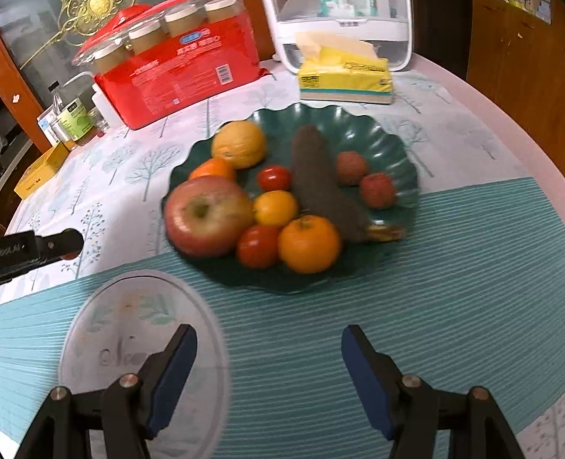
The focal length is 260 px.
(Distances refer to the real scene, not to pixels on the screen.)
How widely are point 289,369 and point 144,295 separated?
14.8 cm

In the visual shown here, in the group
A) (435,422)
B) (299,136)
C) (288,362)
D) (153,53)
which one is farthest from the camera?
(153,53)

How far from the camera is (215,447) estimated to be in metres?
0.128

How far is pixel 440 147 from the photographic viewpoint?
26.4cm

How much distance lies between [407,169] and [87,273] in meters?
0.360

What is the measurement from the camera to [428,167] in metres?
0.247

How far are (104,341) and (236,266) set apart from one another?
155mm

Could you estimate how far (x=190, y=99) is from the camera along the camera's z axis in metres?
0.429

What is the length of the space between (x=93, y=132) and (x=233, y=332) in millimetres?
644

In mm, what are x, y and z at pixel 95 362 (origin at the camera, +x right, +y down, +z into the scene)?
(-178, 121, 175)

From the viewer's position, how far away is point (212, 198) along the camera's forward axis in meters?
0.176

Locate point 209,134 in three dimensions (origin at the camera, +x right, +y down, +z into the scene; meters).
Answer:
(-0.103, -0.140, 0.351)

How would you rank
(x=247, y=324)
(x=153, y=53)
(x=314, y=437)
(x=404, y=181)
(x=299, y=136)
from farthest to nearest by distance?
(x=153, y=53) → (x=299, y=136) → (x=404, y=181) → (x=247, y=324) → (x=314, y=437)

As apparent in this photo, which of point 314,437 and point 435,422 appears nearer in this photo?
point 435,422

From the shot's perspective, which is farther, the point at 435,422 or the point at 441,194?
the point at 441,194

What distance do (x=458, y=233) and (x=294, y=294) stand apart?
157 millimetres

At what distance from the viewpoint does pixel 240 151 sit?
0.249m

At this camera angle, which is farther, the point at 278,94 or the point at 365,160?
the point at 278,94

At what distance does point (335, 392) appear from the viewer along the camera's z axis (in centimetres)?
14.3

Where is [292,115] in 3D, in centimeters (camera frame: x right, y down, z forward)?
(1.4, -14.2, 30.2)

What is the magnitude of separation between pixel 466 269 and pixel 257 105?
0.362 m

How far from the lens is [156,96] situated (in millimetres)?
395

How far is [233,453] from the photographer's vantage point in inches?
4.91
